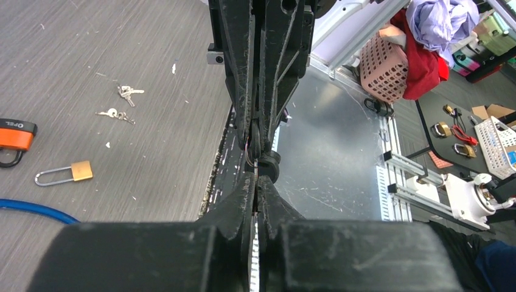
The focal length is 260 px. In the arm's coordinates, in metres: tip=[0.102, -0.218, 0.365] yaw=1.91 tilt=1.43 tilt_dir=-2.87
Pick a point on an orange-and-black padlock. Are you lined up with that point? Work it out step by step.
Orange-and-black padlock: at (18, 131)
Spot straight below the gripper: (162, 260)
Offset right in the image ≈ -0.243 m
Offset up in the image ≈ 0.160 m
Image right, in the arm's axes = (cos(yaw), sin(yaw)) = (cos(1.91), sin(1.91)) = (-0.333, 0.943)
Image up, in the arm's axes = (-sin(yaw), cos(yaw)) = (-0.943, -0.333)
Move = offset right × image right + offset up × image up = -0.243 × (-0.333, 0.943) + 0.160 × (-0.943, -0.333) = (-0.070, -0.282) m
Goal = tip + move = (0.102, -0.218) + (-0.070, -0.282) = (0.032, -0.500) m
Length of the move = √((-0.070)² + (-0.282)²) = 0.291 m
Lined up (within 0.02 m)? 0.291 ≥ 0.02, so no
